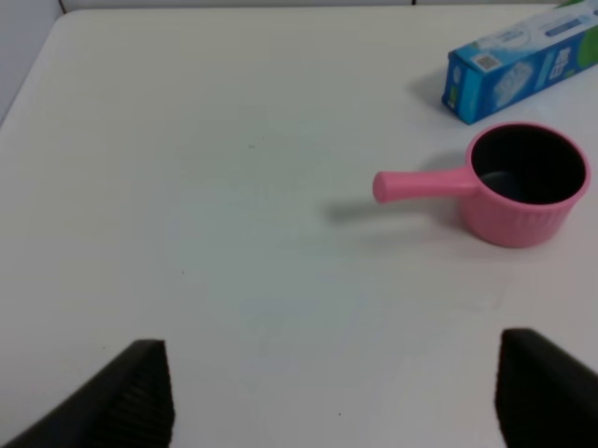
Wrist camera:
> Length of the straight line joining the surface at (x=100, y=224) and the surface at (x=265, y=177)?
As the crow flies, the surface at (x=100, y=224) to the surface at (x=265, y=177) is 5.6 inches.
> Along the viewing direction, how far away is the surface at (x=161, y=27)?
The surface at (x=161, y=27) sits 25.0 inches from the camera.
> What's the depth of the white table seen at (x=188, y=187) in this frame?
Measured from the camera, the white table seen at (x=188, y=187) is 19.2 inches away.
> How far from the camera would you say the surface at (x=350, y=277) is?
The image puts the surface at (x=350, y=277) at a depth of 16.9 inches.
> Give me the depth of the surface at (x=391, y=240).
The distance from the camera to the surface at (x=391, y=240) is 17.7 inches.
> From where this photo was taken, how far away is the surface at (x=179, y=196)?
The distance from the camera to the surface at (x=179, y=196) comes out to 18.9 inches.
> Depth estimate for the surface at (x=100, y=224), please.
The camera sees the surface at (x=100, y=224) at a depth of 18.2 inches.
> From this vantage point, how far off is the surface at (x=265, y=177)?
The surface at (x=265, y=177) has a depth from the camera of 19.4 inches.
